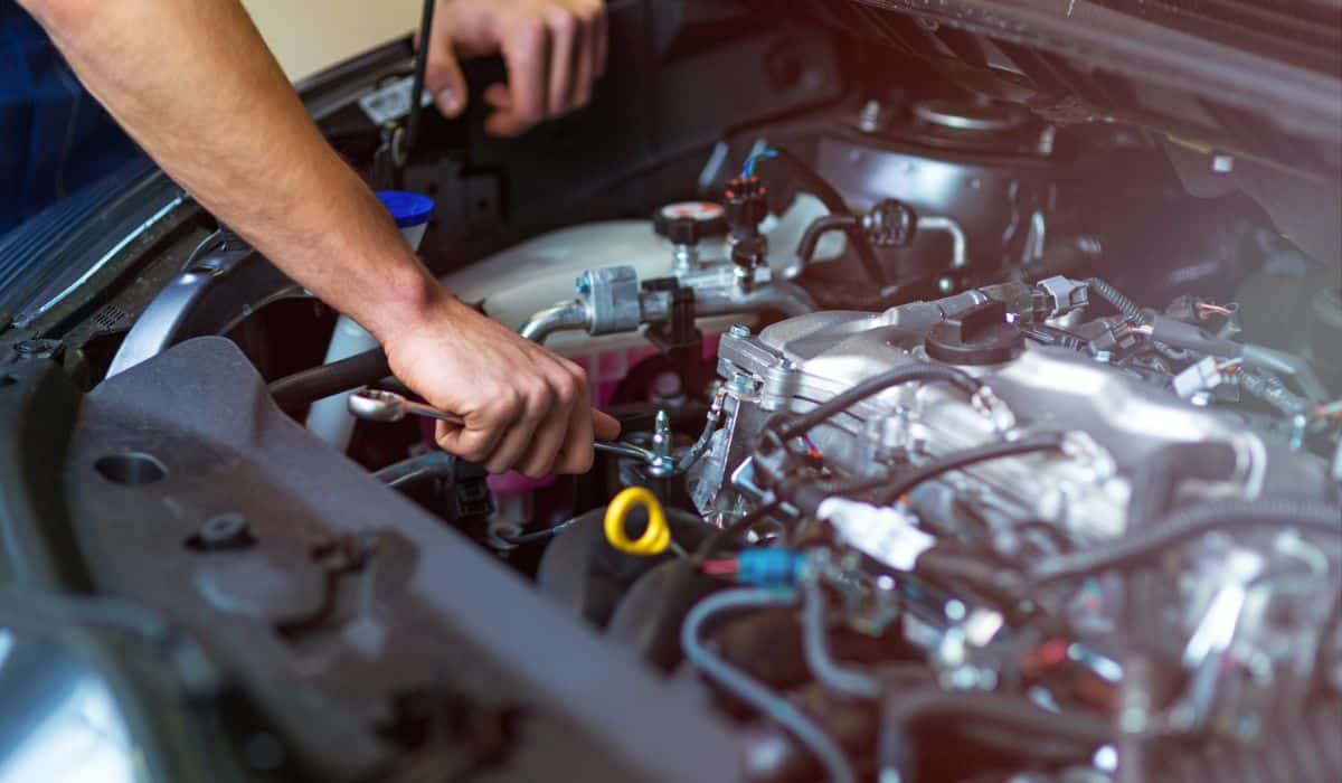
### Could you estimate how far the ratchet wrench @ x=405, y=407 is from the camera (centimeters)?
98.3

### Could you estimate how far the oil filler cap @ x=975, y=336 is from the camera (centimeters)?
96.9

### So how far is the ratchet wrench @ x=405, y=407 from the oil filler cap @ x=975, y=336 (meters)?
0.319

